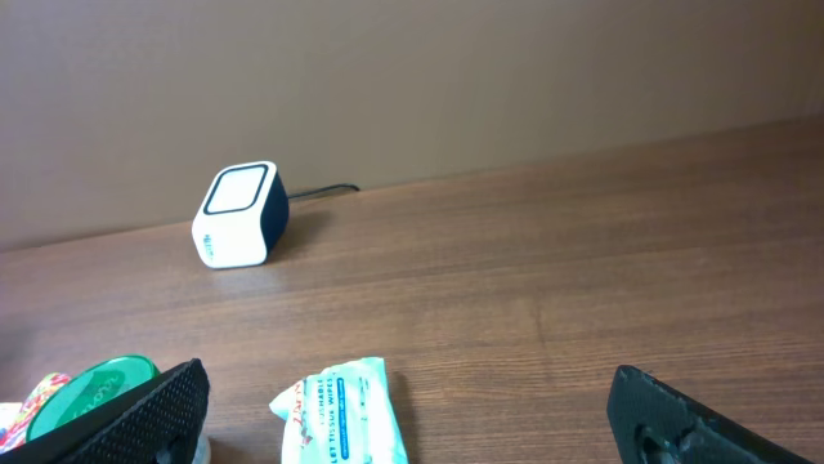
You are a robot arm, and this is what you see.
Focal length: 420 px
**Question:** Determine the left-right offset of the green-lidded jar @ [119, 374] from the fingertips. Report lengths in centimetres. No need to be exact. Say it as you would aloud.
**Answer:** seventeen centimetres to the left

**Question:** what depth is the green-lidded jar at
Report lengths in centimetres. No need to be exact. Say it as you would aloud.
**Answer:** twenty-four centimetres

